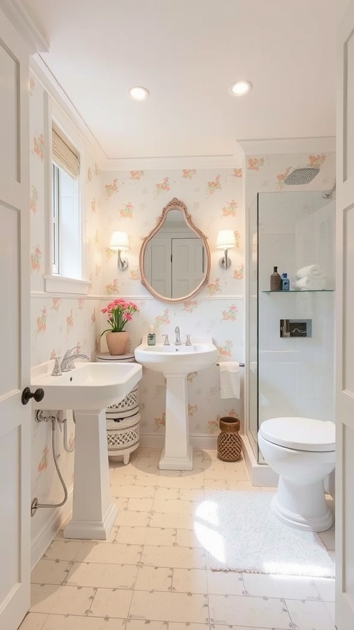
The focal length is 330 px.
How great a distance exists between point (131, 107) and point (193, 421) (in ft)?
7.76

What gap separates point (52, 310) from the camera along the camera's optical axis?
1.87 meters

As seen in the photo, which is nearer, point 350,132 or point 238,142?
point 350,132

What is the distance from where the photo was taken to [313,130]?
2.30 m

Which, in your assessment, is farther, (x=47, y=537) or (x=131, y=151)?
(x=131, y=151)

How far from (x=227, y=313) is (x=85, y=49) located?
1940mm

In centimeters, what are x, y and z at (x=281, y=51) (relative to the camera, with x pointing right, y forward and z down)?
(50, 157, -126)

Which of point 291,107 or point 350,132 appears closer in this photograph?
point 350,132

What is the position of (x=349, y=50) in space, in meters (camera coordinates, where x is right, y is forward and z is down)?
(0.57, 1.09, -0.88)

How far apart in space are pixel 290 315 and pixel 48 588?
207cm

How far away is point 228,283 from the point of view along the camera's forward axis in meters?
2.77

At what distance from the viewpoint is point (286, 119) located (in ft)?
7.11

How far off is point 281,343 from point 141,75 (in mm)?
1893

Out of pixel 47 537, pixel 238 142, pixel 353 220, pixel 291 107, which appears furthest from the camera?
pixel 238 142

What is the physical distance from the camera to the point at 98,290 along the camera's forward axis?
273cm

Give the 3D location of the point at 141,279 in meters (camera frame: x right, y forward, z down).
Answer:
(-0.30, 2.79, -0.30)

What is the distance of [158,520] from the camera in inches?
73.4

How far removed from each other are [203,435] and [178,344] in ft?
2.72

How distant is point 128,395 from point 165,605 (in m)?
1.34

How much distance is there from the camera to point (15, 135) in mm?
1164

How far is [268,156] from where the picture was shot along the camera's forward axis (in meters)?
2.53

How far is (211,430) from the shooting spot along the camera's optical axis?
9.19 feet

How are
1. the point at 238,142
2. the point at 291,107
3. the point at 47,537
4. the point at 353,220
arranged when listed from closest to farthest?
the point at 353,220, the point at 47,537, the point at 291,107, the point at 238,142
